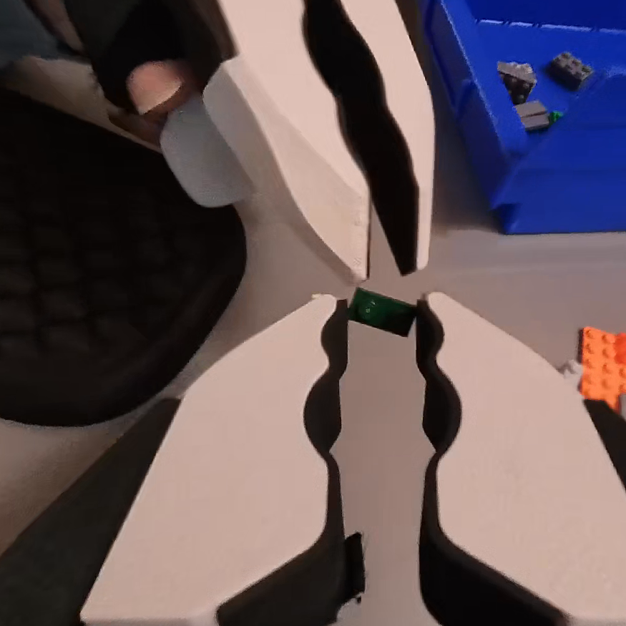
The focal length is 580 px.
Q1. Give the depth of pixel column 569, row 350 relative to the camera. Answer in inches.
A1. 9.8 in

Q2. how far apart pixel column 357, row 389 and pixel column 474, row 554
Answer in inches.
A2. 6.4 in

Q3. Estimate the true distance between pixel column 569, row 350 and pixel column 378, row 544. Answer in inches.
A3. 4.9 in

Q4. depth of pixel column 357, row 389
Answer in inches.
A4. 9.0 in

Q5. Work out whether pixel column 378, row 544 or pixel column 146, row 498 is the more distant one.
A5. pixel column 378, row 544

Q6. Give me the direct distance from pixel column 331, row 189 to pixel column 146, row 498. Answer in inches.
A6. 3.2 in

